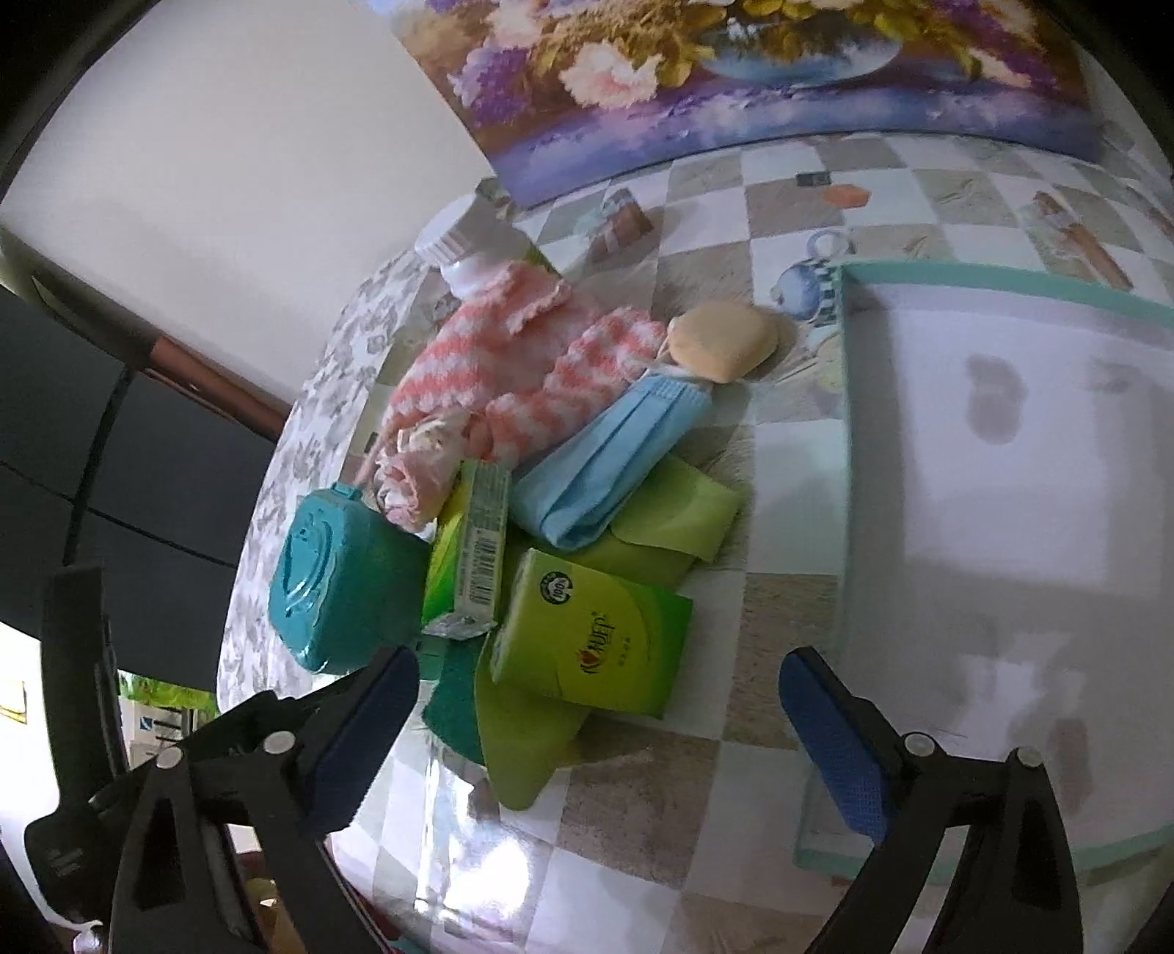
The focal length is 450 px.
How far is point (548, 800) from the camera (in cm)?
17.2
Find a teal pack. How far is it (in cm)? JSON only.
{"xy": [348, 581], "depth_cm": 16.4}
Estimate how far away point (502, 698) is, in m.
0.151
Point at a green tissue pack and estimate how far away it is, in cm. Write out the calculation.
Location: (588, 637)
Endpoints: (571, 701), (611, 575)
Size in pixels = sqrt((611 - 571)**2 + (701 - 575)**2) = 132 px
Real size ~ 4.5 cm
Distance = focal length * real size / size in pixels = 450 * 4.5 / 132 = 15.3 cm
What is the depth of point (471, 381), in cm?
20.5
